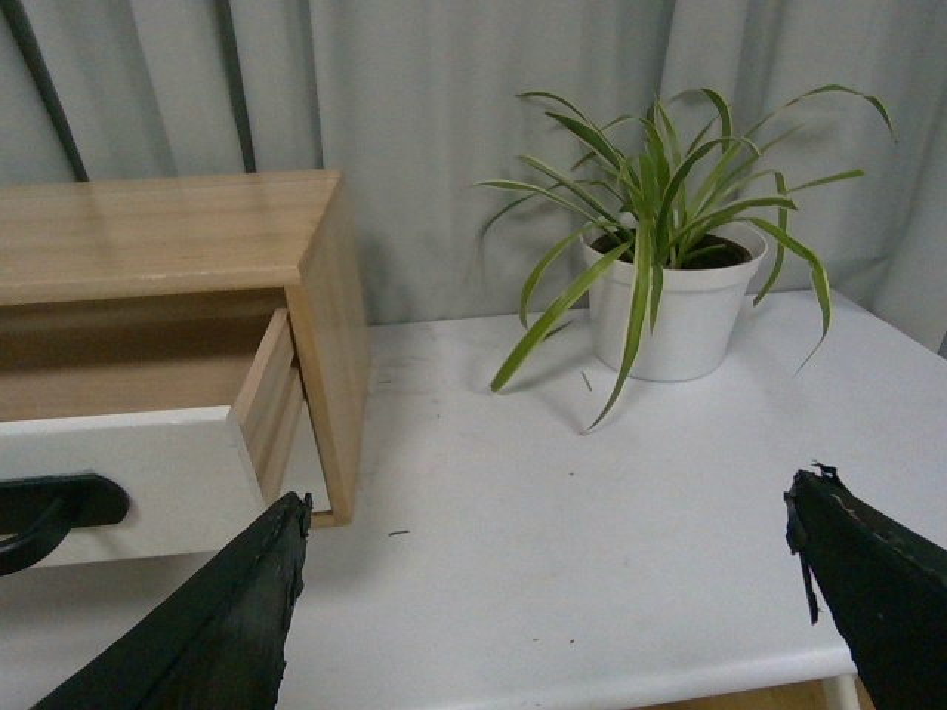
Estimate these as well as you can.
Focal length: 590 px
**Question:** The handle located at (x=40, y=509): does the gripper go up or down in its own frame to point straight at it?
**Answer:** down

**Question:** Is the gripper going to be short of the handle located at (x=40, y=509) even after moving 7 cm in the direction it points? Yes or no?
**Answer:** yes

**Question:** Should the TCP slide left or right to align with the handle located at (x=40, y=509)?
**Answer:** left

